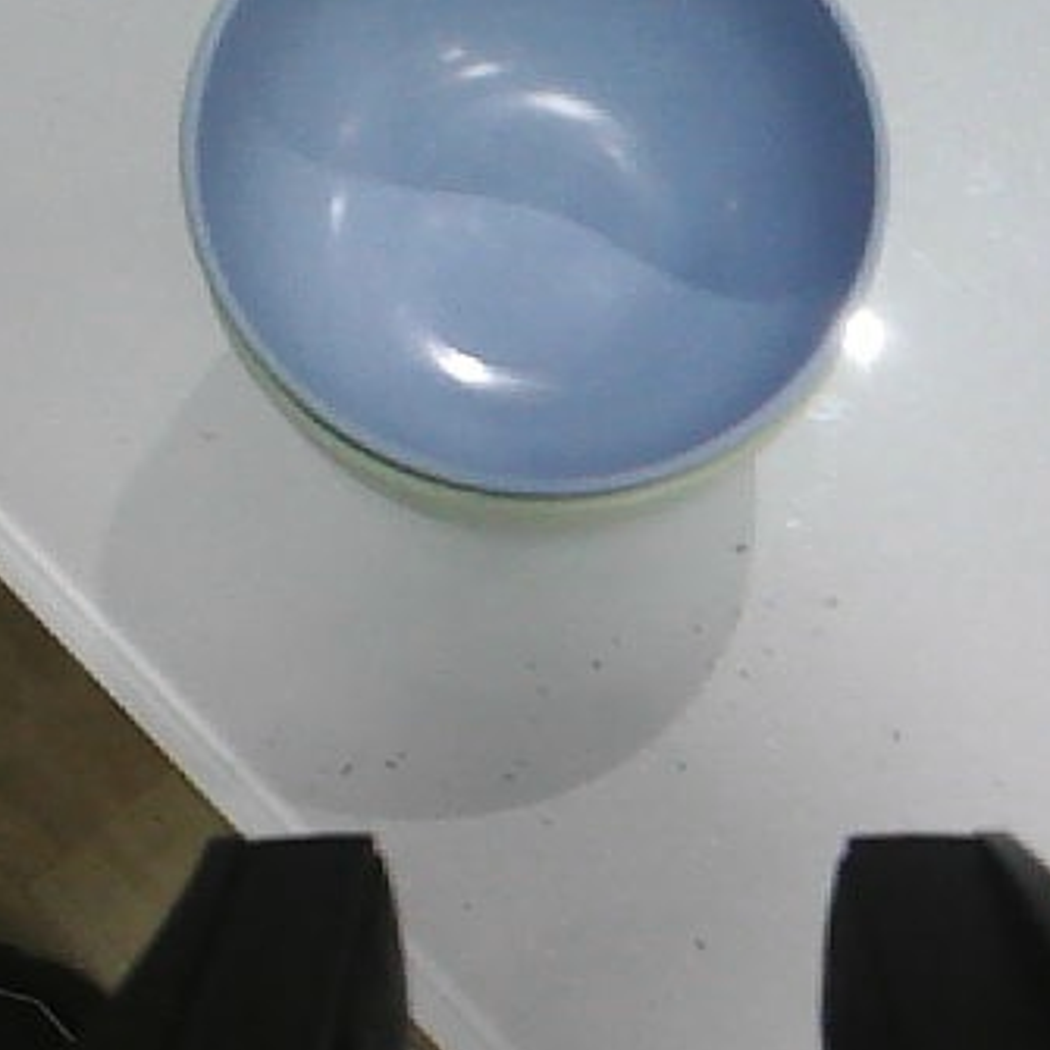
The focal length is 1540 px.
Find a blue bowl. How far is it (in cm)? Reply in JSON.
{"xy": [534, 133], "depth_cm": 35.0}
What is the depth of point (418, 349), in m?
0.34
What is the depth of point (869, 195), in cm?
30.5
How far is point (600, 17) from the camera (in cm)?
33.8
